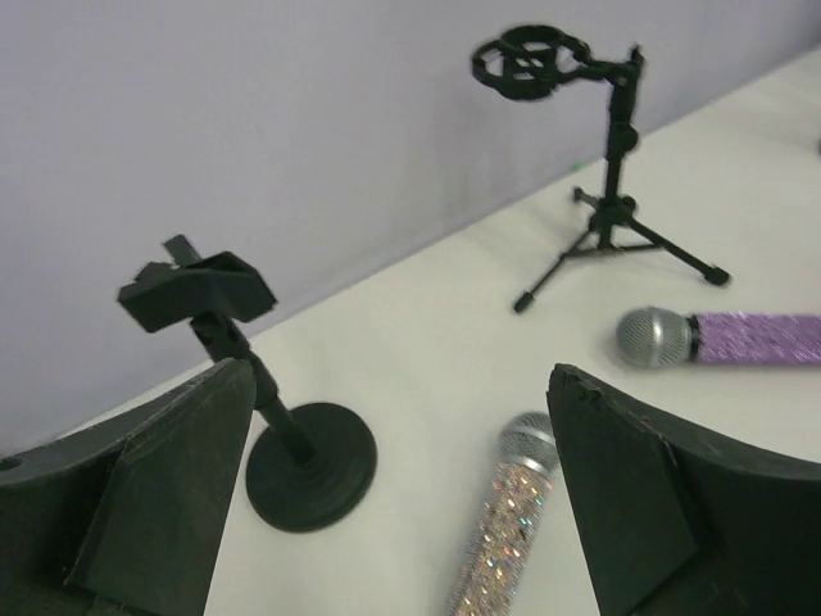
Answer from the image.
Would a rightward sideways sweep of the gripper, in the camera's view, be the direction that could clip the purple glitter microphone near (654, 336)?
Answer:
Yes
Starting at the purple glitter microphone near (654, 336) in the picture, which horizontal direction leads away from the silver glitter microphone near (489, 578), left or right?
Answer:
Right
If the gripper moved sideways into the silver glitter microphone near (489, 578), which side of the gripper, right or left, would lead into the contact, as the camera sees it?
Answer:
Right
